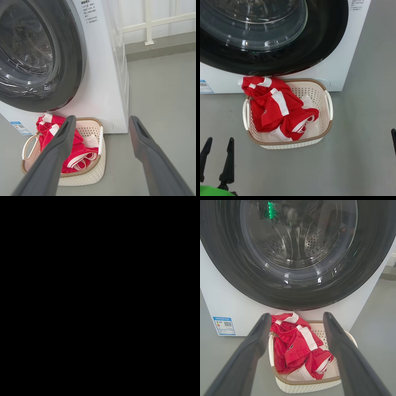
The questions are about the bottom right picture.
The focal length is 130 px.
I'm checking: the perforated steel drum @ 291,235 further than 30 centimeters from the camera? Yep.
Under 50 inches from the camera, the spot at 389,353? Yep.
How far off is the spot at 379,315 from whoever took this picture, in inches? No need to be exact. 33 inches.
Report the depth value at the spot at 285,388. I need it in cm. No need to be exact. 39 centimeters.
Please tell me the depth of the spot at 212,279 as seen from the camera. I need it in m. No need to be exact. 0.40 meters.
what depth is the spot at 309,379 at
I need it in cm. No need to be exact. 41 centimeters.
